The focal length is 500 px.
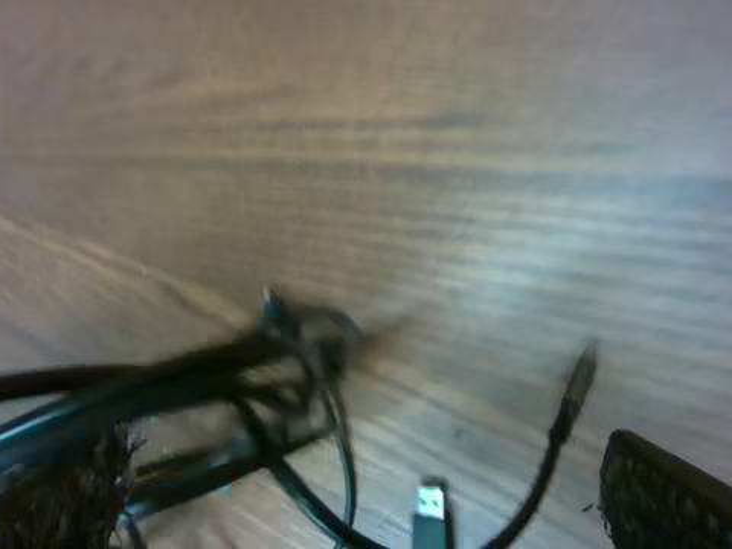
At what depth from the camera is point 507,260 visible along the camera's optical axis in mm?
220

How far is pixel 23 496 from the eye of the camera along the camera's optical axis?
0.069 m

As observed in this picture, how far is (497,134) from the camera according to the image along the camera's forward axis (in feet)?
0.739

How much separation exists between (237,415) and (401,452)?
0.094 m

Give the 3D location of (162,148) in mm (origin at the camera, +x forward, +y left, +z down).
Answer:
(304, 125, -77)

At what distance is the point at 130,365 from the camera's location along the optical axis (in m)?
0.302

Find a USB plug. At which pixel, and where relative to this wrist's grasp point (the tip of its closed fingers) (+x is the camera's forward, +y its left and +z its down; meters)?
(427, 511), offset (0.128, -0.027, 0.073)

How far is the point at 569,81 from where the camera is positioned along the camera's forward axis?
21.5 centimetres

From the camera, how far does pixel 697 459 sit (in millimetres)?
187

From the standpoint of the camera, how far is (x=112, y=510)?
91 mm

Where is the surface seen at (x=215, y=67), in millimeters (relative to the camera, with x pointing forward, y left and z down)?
(292, 89, -122)

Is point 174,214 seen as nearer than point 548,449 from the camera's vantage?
No

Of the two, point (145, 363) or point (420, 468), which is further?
point (145, 363)

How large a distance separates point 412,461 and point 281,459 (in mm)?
71

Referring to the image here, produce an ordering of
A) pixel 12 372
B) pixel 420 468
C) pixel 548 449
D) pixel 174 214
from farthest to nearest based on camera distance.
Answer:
pixel 12 372 > pixel 174 214 > pixel 420 468 > pixel 548 449

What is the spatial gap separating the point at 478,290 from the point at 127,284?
215 mm

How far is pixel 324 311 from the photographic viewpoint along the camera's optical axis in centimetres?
25.3

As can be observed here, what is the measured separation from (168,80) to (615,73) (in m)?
0.252
